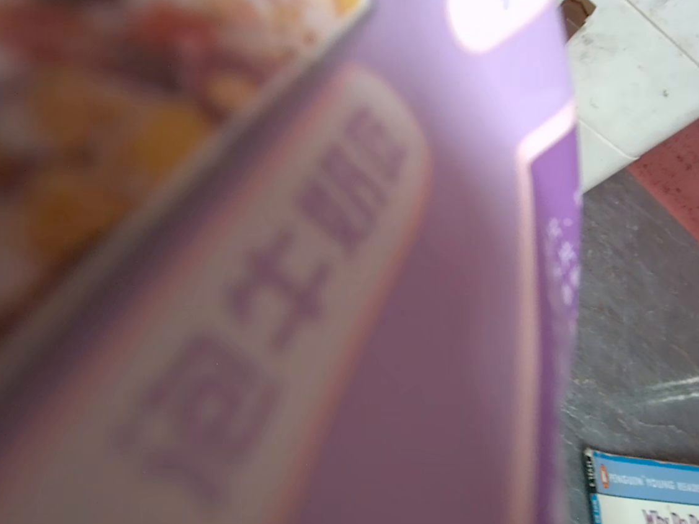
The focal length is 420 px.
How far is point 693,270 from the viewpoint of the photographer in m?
0.44

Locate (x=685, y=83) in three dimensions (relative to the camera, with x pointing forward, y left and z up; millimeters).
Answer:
(258, -236, 116)

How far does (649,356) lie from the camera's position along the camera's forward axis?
13.87 inches

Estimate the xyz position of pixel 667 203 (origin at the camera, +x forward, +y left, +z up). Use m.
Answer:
(0.500, -0.417, 0.071)

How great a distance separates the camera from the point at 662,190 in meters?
0.49

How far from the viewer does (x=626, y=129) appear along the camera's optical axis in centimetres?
30.0

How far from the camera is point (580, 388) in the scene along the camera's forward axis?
305 mm

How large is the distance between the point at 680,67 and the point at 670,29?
0.03 m

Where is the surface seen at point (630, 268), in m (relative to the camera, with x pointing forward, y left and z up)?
(0.392, -0.281, -0.006)

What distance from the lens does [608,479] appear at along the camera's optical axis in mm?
276

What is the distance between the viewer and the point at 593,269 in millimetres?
366

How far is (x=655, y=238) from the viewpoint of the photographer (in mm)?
433

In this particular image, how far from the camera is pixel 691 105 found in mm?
268
